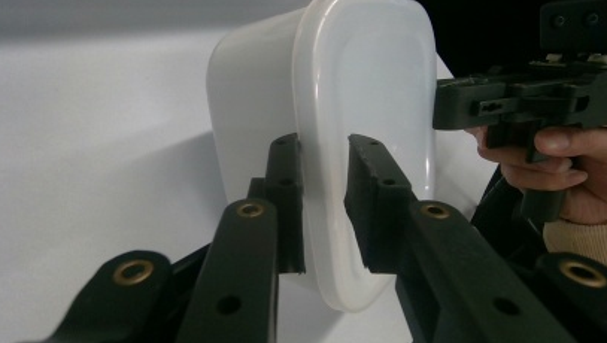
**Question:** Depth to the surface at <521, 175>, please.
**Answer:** 21.6 centimetres

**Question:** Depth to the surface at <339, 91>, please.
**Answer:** 12.3 centimetres

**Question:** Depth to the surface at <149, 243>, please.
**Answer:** 14.4 centimetres

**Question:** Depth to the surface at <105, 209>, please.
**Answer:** 13.9 centimetres

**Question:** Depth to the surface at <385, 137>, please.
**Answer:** 16.5 centimetres

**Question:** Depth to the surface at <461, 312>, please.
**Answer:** 5.0 centimetres

